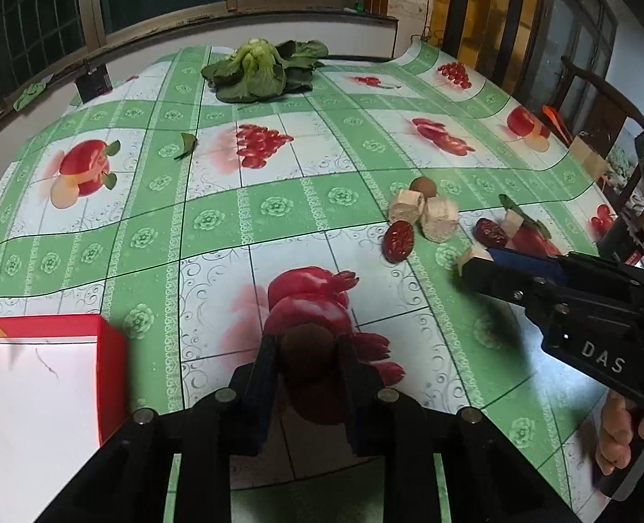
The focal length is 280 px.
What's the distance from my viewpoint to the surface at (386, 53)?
108.5cm
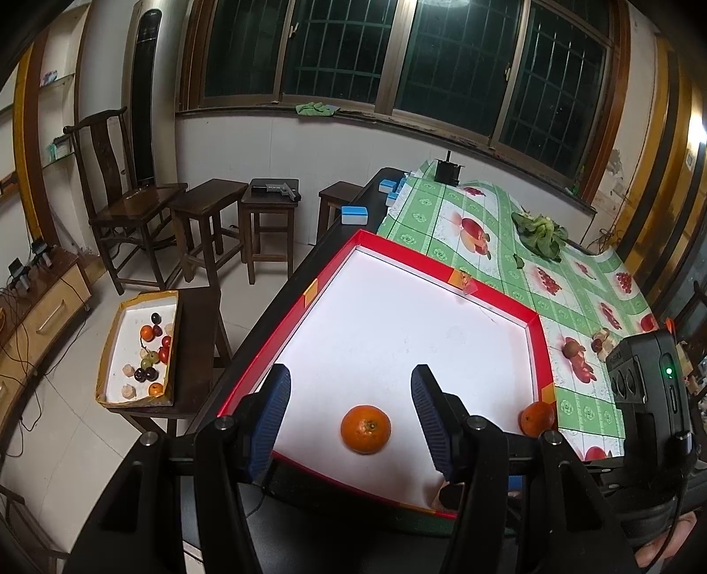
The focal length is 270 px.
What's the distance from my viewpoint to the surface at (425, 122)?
124.6cm
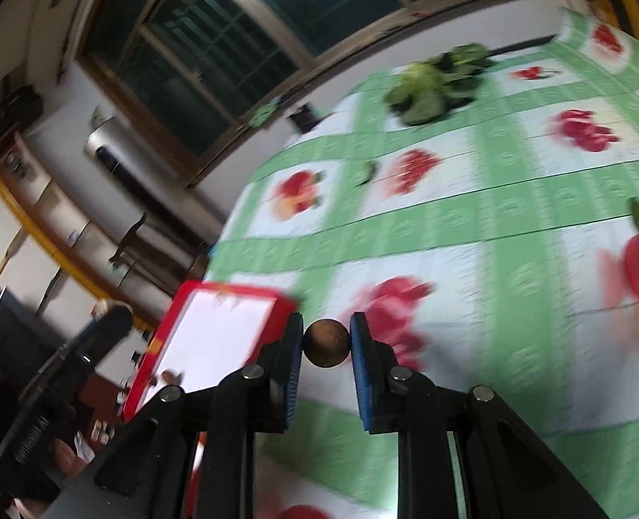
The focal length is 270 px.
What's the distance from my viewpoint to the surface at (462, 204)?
20.7cm
